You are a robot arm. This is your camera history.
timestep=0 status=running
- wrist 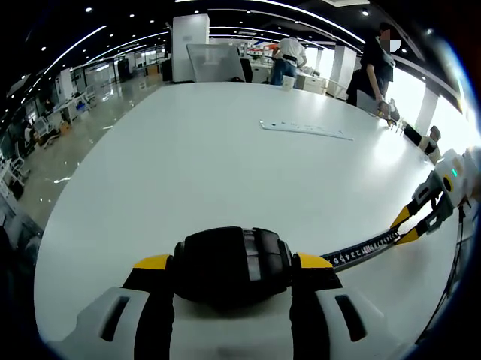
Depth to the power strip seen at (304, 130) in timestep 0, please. Depth: 14.6 inches.
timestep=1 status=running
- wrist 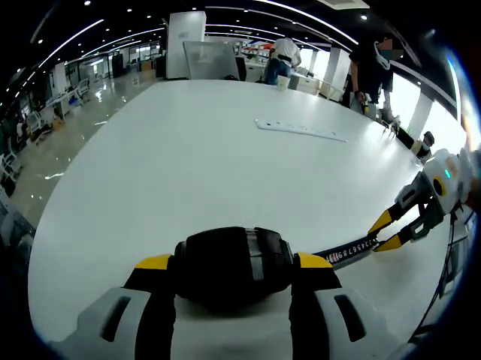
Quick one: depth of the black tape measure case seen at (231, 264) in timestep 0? Somewhere near 2.8 inches.
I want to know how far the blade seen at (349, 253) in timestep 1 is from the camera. Estimated at 5.9 inches.
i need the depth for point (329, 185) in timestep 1 Somewhere near 9.7 inches.
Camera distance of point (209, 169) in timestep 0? The camera is 9.6 inches from point (209, 169) in timestep 0.
